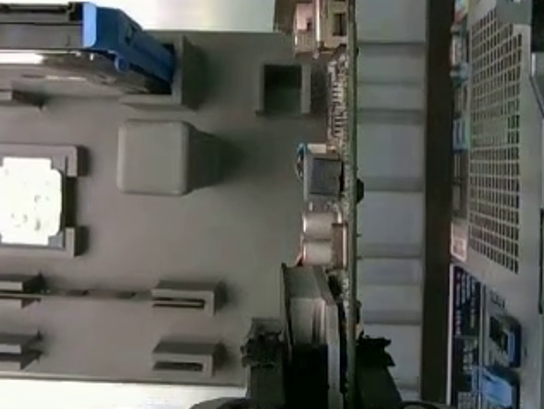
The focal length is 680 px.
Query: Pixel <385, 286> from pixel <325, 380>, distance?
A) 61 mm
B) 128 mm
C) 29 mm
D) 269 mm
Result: D) 269 mm
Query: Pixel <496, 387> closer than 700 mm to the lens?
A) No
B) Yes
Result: B) Yes
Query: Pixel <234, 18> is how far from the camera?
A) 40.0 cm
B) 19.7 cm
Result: A) 40.0 cm
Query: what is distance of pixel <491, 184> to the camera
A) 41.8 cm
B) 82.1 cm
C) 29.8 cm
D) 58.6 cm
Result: C) 29.8 cm
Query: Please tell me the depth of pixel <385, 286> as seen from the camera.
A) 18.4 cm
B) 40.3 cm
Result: B) 40.3 cm
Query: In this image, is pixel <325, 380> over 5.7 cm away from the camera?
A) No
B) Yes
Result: B) Yes
